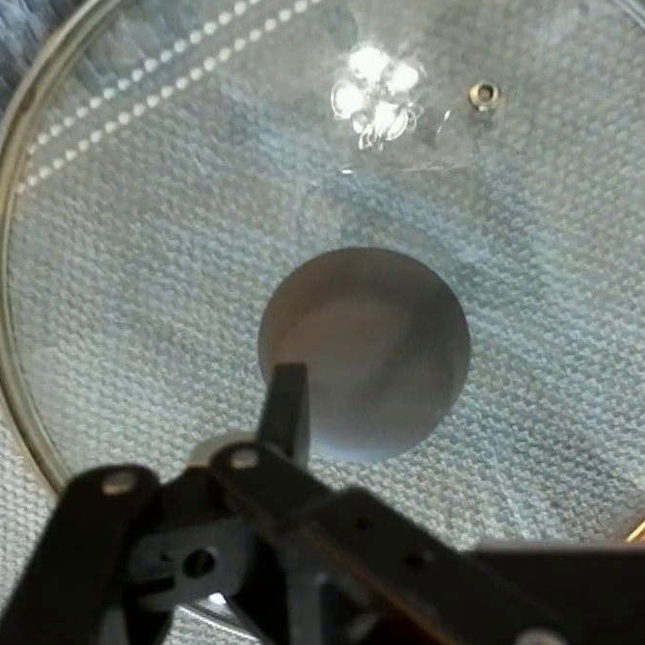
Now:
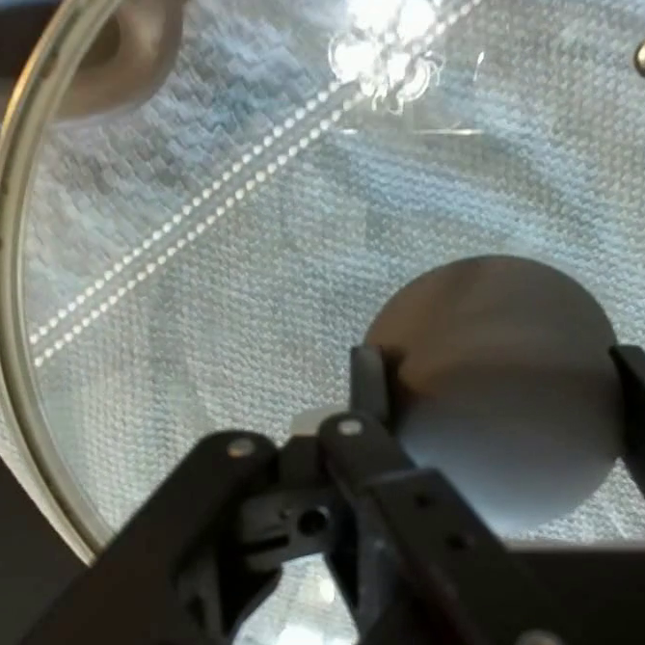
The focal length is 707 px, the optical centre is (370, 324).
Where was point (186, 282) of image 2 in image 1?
[20, 236]
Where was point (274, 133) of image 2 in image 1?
[142, 69]
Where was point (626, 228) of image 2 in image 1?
[560, 244]
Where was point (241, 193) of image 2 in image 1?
[98, 135]
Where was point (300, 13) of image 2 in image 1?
out of view
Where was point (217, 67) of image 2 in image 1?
out of view
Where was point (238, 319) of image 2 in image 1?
[81, 291]
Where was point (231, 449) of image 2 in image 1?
on the gripper
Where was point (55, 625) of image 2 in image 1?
on the gripper
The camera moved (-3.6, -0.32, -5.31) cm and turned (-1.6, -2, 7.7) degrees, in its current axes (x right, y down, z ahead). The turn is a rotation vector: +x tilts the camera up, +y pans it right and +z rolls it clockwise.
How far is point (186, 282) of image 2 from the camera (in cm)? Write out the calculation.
Same point in image 1: (20, 236)
Lens distortion: small
With the camera's turn undone = (20, 236) rotated by (1.6, 2, -7.7) degrees = (39, 263)
Shift in x = 39 - 186 = -147 px
Pixels from centre = 39 - 370 = -331 px
Depth = (focal length * move right - pixels from centre * move ahead) / shift = (707 * (-3.6) - (-331) * (-5.31)) / (-147) = (-2545.2 - 1757.61) / (-147) = -4302.81 / (-147) = 29.3 cm
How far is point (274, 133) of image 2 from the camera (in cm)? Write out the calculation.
Same point in image 1: (142, 69)
Lens distortion: small
With the camera's turn undone = (142, 69) rotated by (1.6, 2, -7.7) degrees = (134, 81)
Shift in x = 134 - 274 = -140 px
Pixels from centre = 134 - 370 = -236 px
Depth = (focal length * move right - pixels from centre * move ahead) / shift = (707 * (-3.6) - (-236) * (-5.31)) / (-140) = (-2545.2 - 1253.16) / (-140) = -3798.36 / (-140) = 27.1 cm
